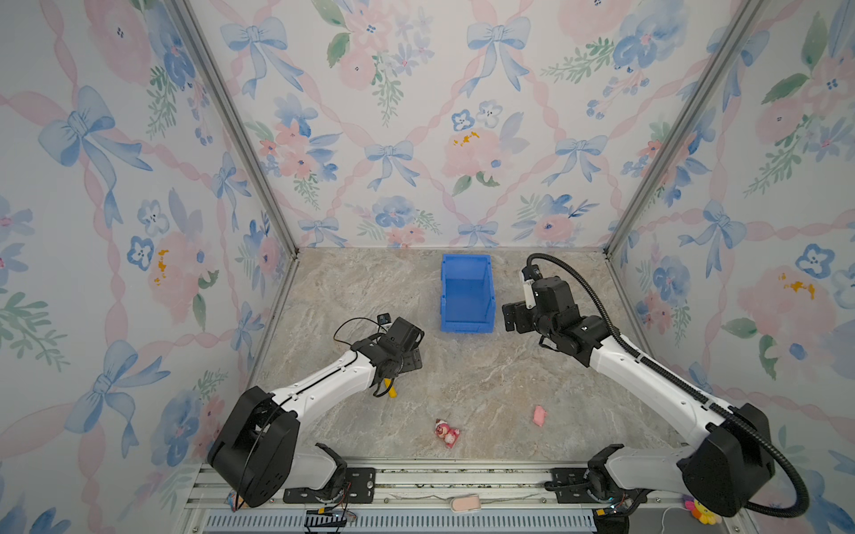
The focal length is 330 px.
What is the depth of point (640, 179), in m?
1.031
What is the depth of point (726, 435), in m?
0.407
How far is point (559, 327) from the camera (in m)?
0.613
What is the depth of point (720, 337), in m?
0.800
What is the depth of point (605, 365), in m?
0.541
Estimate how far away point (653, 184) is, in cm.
100.4
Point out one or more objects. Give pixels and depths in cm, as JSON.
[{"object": "pink oblong object on rail", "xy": [466, 503], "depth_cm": 71.3}, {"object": "small pink eraser block", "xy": [539, 414], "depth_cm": 83.7}, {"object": "small red pink toy", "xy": [450, 435], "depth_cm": 79.5}, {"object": "blue plastic bin", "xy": [461, 275], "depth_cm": 111.2}]
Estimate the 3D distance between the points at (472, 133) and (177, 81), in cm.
69.1
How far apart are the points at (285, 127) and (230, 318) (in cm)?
54.9
